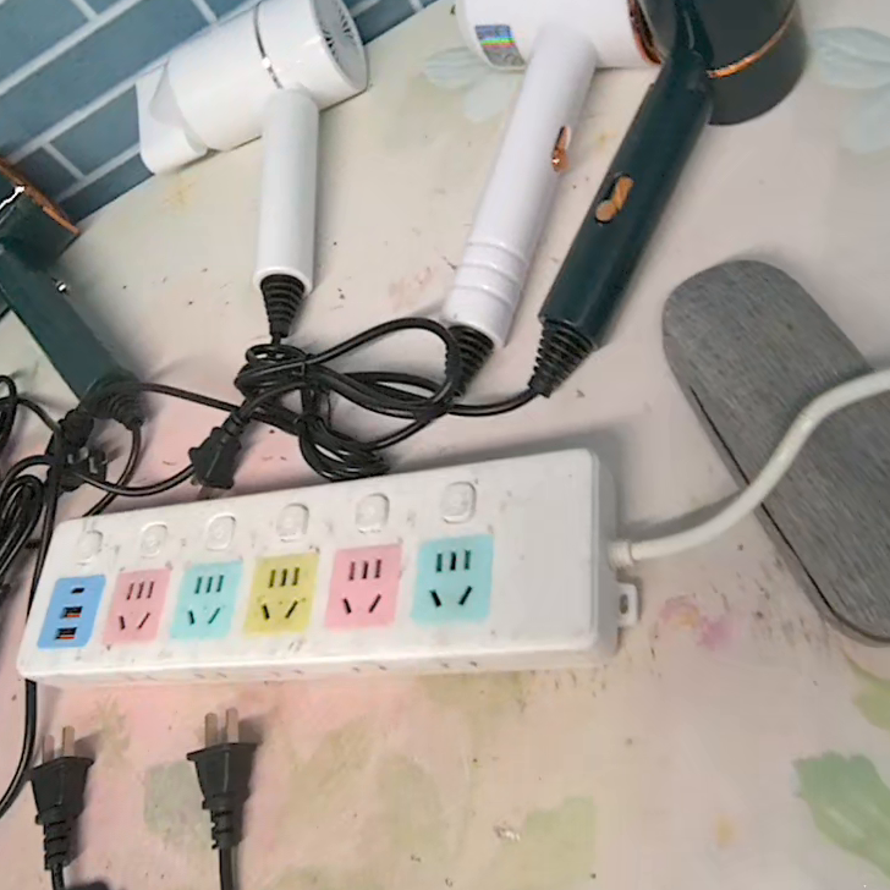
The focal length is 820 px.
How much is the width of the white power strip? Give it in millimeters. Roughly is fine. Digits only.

81

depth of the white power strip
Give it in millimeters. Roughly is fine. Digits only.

333

